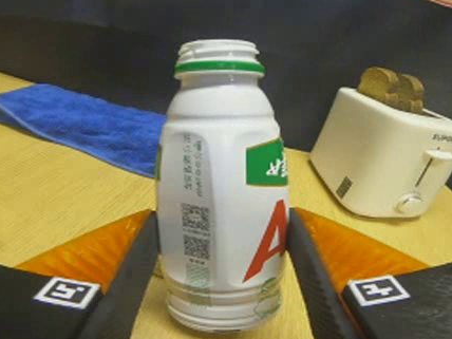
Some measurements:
required jaw opening for the bottle	0.051m.
the white toaster/the bottle closer to camera	The bottle.
Euclidean the white toaster at <384, 151>–the bottle at <221, 146>	0.276m.
